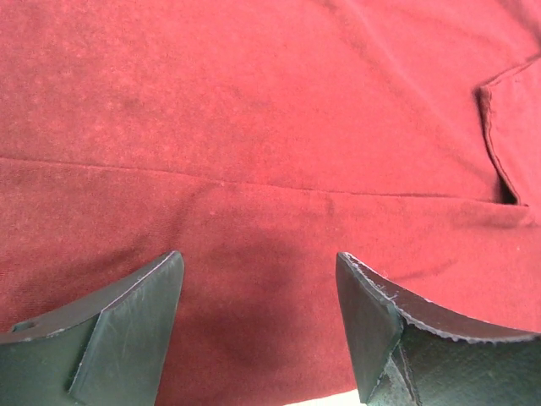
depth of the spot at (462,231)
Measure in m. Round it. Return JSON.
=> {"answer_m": 0.24}
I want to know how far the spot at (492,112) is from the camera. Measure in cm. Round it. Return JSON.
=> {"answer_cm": 27}
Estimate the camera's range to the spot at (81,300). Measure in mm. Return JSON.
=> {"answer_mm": 90}
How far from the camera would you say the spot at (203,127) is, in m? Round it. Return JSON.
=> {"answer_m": 0.16}
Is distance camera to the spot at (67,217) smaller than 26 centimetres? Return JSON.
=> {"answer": true}
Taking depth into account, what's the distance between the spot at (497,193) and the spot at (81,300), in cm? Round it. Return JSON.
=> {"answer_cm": 29}
